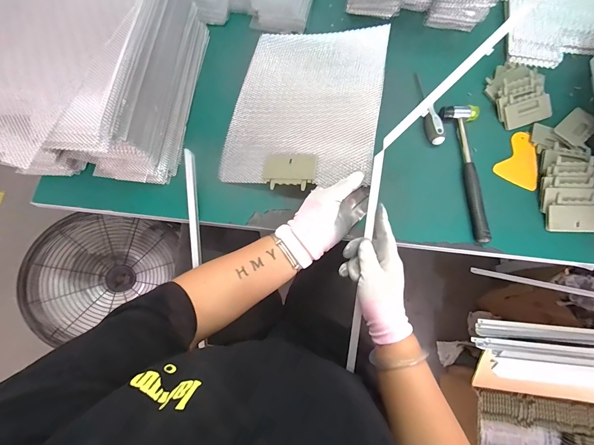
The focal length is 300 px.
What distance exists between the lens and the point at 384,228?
1.336 feet

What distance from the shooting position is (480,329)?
642mm

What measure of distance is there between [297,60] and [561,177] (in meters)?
0.482

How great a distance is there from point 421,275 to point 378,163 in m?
0.835

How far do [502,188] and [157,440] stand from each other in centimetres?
57.0

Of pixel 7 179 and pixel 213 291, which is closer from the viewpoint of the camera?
pixel 213 291

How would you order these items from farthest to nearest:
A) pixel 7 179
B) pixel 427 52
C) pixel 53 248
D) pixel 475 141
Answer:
pixel 7 179, pixel 53 248, pixel 427 52, pixel 475 141

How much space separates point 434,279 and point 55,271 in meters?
1.216

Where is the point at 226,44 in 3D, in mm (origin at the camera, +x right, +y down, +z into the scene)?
(-139, -354, 593)

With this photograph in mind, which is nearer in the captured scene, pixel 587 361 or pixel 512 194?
pixel 512 194

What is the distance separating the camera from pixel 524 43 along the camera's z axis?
1.803 ft

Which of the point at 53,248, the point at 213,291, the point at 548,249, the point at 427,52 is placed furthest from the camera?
the point at 53,248

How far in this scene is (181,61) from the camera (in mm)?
515

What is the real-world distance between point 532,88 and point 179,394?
685mm

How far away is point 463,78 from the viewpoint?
0.551m

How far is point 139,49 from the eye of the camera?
405 mm

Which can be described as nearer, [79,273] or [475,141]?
[475,141]

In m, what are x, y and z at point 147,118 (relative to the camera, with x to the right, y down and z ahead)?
(-0.218, -0.153, 0.437)

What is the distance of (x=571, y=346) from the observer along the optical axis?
591 millimetres

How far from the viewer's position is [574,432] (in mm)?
763

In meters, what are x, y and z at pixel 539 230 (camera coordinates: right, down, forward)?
(0.386, 0.013, 0.474)

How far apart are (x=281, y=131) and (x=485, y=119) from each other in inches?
14.36

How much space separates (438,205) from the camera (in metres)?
0.517
